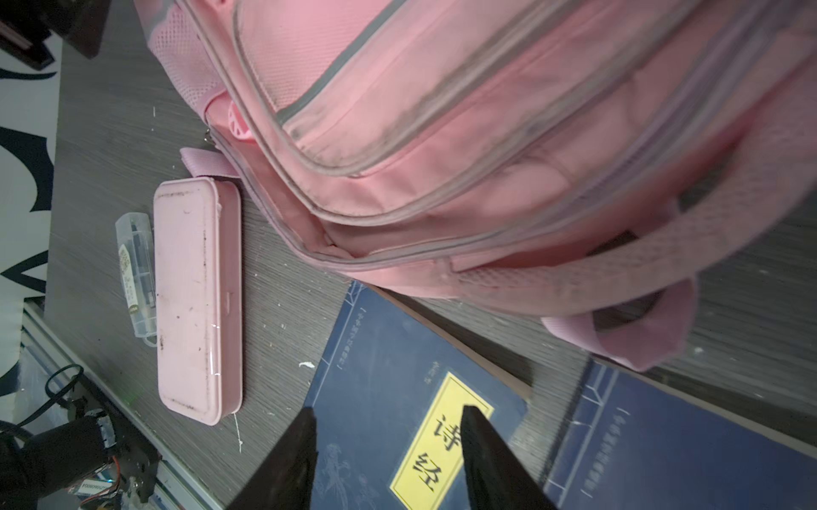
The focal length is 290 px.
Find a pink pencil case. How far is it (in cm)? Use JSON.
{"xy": [197, 206], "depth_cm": 24.2}
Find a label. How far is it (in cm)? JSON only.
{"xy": [432, 461], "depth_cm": 17.9}
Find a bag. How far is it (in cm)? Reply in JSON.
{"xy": [447, 142], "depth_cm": 13.5}
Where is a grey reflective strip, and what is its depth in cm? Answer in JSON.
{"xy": [287, 112], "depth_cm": 16.5}
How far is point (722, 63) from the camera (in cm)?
8.8
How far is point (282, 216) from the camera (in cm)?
18.2
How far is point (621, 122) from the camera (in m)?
0.108
